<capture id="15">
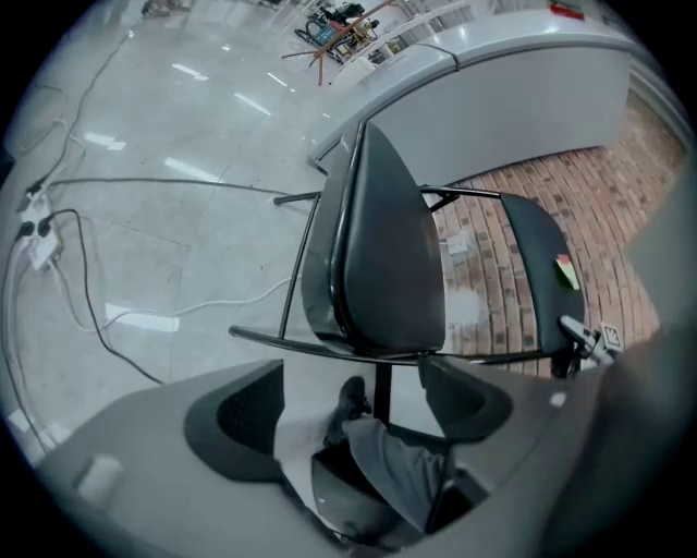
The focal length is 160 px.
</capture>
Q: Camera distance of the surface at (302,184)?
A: 53.5 centimetres
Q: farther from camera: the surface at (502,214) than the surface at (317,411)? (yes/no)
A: yes
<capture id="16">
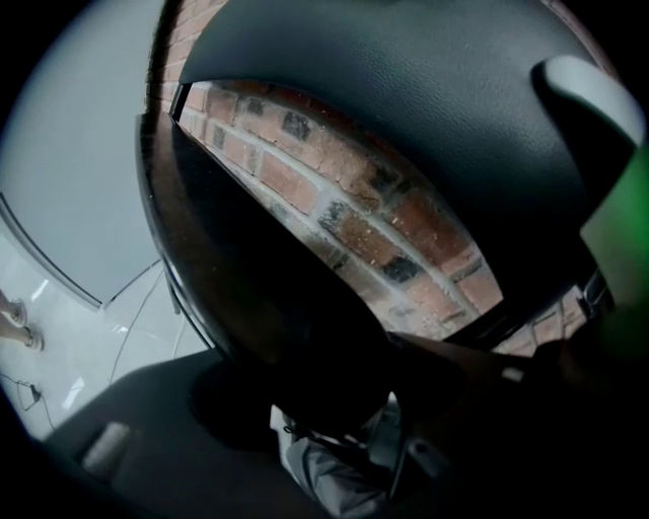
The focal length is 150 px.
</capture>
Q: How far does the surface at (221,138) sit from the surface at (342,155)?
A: 22.2 centimetres
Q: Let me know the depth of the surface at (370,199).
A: 14.2 centimetres
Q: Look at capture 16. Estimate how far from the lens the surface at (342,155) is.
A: 12.9 centimetres
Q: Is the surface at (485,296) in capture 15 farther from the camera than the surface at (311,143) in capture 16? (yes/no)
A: yes
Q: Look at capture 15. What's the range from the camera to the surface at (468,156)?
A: 50.2 centimetres
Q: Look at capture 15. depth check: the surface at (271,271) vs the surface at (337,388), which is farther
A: the surface at (337,388)
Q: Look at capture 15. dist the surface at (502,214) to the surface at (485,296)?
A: 33.3 centimetres
